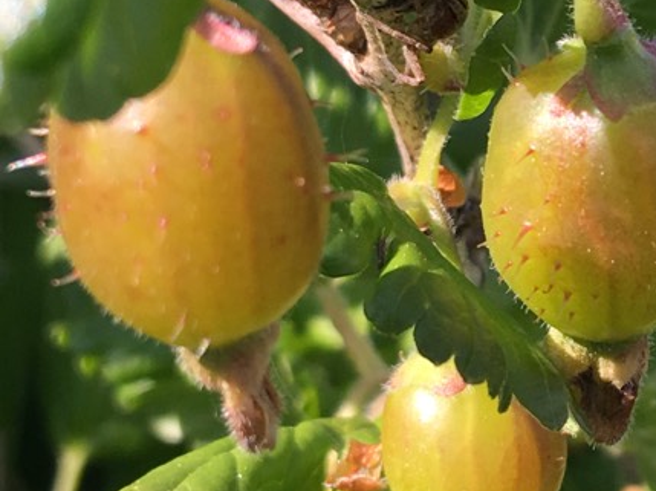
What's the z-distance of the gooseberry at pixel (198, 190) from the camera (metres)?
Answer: I'd say 0.121 metres.
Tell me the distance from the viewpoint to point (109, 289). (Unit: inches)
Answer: 4.9 inches, roughly.
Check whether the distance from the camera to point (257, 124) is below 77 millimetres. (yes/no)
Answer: no
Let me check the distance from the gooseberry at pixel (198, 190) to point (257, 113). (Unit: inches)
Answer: Approximately 0.2 inches.
